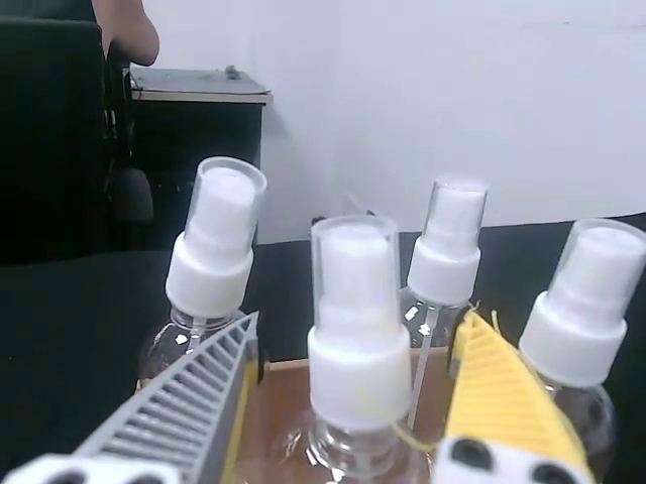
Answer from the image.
is pixel (36, 308) nearer to camera compared to pixel (598, 300)
a. Yes
b. No
Answer: b
pixel (191, 468) or pixel (511, 140) nearer to camera
a. pixel (511, 140)
b. pixel (191, 468)
Answer: b
How far does the camera sit from pixel (158, 363)?
a. 0.129 meters
b. 0.215 meters
c. 0.358 meters
Answer: a
Does pixel (545, 62) fall at a range of less than 0.6 meters from the camera?
a. Yes
b. No
Answer: b
